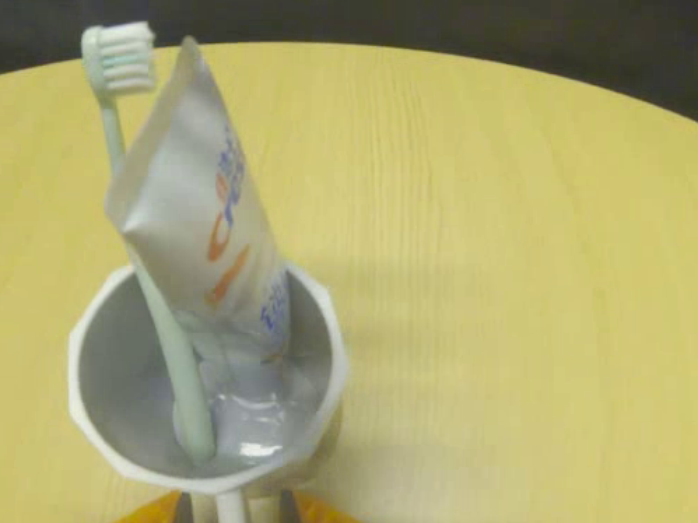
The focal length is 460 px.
Prompt: Give me the depth of the wooden desktop @ column 574, row 357.
A) 13.9 inches
B) 21.8 inches
C) 8.9 inches
D) 34.2 inches
Response: C

Prompt: How much distance lies between the spot at column 616, row 397 and the spot at column 410, row 41, point to point?
A) 35.9 inches
B) 16.7 inches
C) 77.0 inches
D) 165.1 inches
Response: B

Prompt: From where the camera sits, does the spot at column 9, row 395 lie nearer than the spot at column 355, row 91?
A) Yes
B) No
Response: A

Prompt: Along the camera's depth axis, how much farther is the spot at column 410, row 41 than the spot at column 616, row 397?
A) 14.1 inches
B) 6.2 inches
C) 4.1 inches
D) 9.3 inches
Response: D

Prompt: Of the spot at column 539, row 343 and the spot at column 308, row 136, which is a longer way from the camera?
A) the spot at column 539, row 343
B) the spot at column 308, row 136
Response: B

Prompt: Along the viewing direction, how far away is the spot at column 596, row 390?
A) 14.4 inches
B) 8.5 inches
Response: B

